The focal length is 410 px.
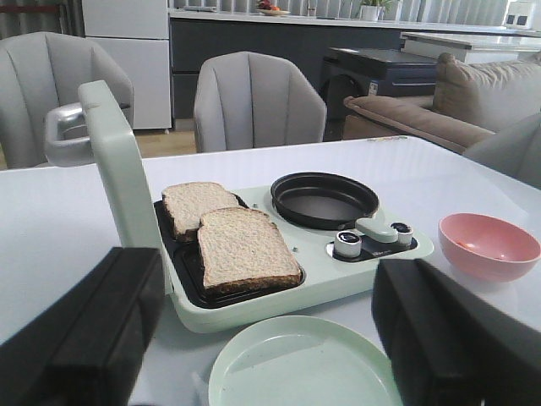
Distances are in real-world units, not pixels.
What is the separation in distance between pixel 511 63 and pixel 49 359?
246.2cm

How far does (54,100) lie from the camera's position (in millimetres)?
1592

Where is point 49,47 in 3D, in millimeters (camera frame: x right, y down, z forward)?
(-830, -510, 1566)

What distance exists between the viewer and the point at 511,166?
1.04 meters

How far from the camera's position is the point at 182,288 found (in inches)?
17.45

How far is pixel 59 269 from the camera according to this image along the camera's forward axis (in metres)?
0.55

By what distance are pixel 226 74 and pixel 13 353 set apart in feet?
4.71

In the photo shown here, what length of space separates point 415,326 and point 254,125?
57.53 inches

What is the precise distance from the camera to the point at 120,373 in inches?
3.07

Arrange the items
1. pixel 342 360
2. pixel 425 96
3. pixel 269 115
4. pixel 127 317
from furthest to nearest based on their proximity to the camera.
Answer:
pixel 425 96
pixel 269 115
pixel 342 360
pixel 127 317

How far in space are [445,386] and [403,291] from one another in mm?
24

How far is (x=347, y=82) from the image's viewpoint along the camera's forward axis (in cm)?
238.6

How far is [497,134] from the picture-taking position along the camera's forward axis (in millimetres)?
1072

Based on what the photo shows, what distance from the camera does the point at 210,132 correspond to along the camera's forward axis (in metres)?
1.37

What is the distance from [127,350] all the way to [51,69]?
1.75 metres

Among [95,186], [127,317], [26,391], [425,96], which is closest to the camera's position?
[26,391]

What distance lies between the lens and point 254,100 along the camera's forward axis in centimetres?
150.4

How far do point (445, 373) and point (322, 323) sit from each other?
41.3cm

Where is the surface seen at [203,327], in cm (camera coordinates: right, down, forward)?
(-6.9, 14.5, 42.1)

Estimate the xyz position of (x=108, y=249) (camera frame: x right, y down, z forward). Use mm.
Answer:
(-234, 93, 599)

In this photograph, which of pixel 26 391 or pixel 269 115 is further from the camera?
pixel 269 115

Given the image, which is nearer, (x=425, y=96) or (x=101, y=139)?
(x=101, y=139)
